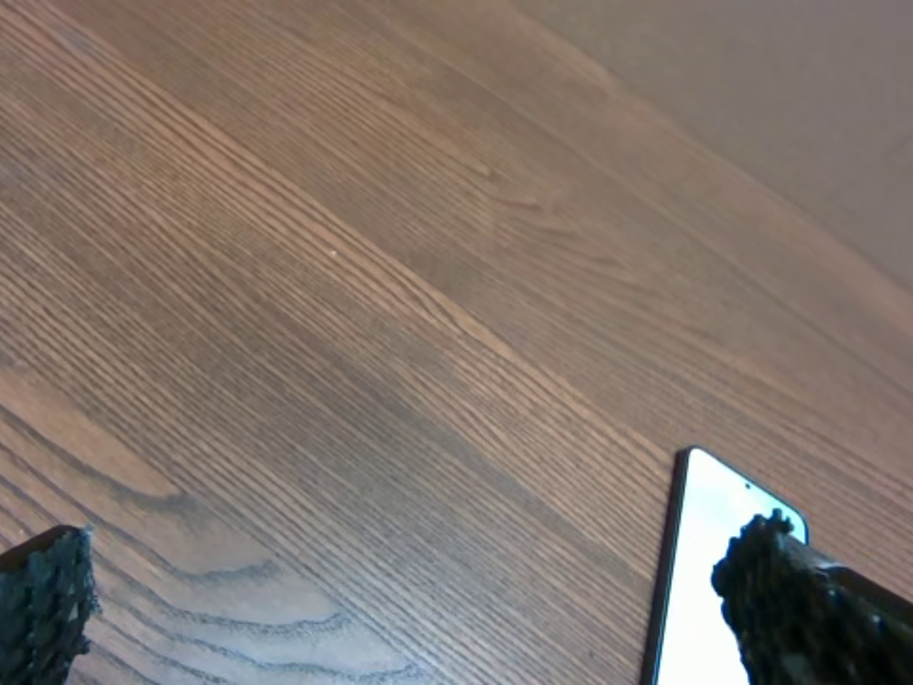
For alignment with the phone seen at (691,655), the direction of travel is right.
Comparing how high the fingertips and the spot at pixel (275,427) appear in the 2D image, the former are lower.
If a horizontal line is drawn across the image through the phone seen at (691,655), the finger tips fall above it.
